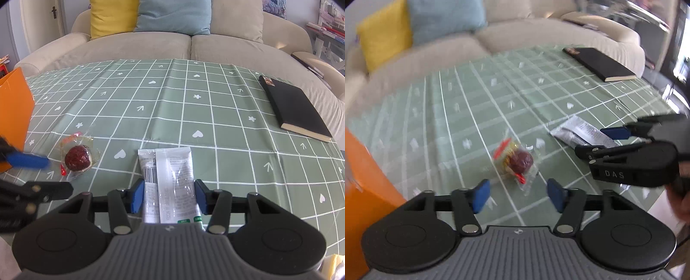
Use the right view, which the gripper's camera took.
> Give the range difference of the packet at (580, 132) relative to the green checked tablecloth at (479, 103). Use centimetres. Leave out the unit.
-6.9
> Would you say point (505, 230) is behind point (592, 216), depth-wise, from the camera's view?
No
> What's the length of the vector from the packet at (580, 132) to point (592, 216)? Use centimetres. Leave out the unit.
12.1
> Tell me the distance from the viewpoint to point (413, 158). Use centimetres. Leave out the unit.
22.2
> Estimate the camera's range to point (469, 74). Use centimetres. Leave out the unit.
37.6
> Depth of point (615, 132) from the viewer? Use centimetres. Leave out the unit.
19.7
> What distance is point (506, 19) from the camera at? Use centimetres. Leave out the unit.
77.6
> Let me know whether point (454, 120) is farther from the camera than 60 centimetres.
No
